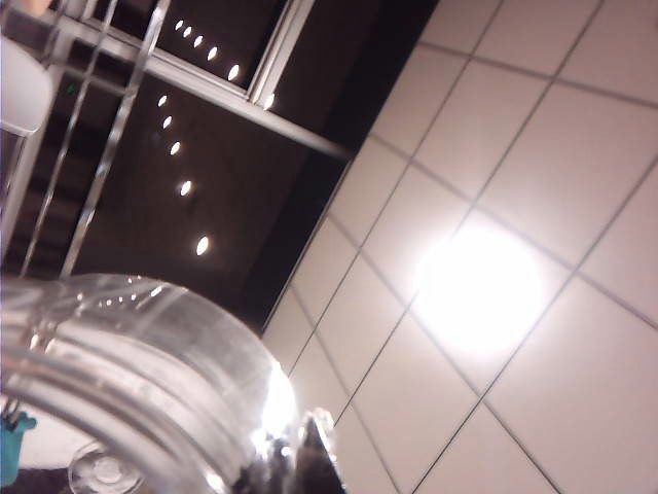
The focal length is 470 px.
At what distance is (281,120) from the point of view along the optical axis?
291.3 centimetres

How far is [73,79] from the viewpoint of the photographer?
2.426 metres

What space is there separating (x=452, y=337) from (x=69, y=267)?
2326 mm

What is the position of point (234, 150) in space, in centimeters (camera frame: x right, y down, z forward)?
(-62.7, -59.3, 293.1)

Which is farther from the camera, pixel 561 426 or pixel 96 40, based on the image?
pixel 96 40

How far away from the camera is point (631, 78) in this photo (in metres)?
1.565

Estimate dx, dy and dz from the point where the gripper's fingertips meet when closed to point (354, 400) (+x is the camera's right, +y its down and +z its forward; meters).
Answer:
(0.104, 0.729, 2.215)

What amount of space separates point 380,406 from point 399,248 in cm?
74.9

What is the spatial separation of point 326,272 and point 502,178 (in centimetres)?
124.3

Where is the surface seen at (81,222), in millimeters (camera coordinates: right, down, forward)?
(-1497, -134, 2779)

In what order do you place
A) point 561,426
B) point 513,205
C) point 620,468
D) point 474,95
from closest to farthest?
point 620,468 → point 561,426 → point 513,205 → point 474,95

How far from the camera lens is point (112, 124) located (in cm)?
259.2

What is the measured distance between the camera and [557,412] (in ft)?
4.874

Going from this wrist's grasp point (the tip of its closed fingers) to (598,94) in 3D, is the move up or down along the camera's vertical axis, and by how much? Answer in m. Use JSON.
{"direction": "up", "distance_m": 0.570}

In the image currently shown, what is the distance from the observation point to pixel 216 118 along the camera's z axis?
109.97 inches

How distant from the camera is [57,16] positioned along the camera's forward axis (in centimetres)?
225.5

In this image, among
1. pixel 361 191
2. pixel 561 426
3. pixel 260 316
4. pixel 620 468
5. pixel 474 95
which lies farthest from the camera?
pixel 260 316

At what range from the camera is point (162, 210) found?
293.4 centimetres

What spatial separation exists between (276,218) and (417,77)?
1.333 meters

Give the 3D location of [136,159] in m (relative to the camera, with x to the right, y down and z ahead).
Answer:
(-1.152, -0.501, 2.723)

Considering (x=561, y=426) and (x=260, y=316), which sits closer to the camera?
(x=561, y=426)

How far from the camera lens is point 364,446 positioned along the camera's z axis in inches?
85.54

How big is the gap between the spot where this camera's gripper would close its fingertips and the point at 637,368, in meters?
1.541

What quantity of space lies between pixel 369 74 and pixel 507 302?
5.996ft

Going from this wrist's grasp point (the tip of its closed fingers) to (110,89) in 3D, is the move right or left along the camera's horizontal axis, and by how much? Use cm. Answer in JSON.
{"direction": "left", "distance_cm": 118.2}

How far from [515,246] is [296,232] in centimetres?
172.7

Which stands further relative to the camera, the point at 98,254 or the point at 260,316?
the point at 260,316
